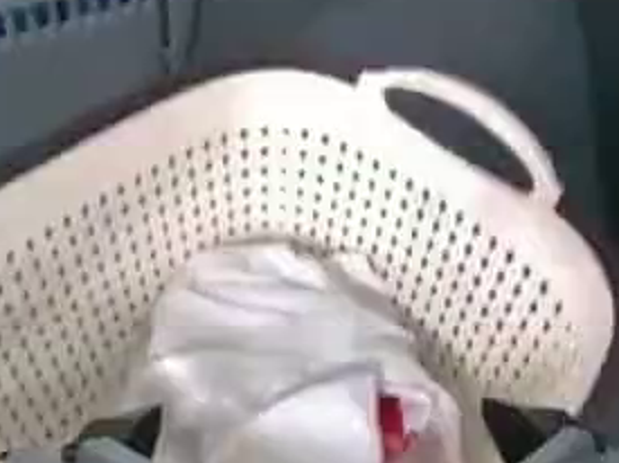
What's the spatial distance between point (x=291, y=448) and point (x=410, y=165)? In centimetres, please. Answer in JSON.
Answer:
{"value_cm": 20.0}
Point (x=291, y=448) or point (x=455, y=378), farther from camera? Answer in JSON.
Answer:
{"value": "point (x=455, y=378)"}
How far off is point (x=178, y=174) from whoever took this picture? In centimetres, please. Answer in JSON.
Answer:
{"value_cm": 51.9}
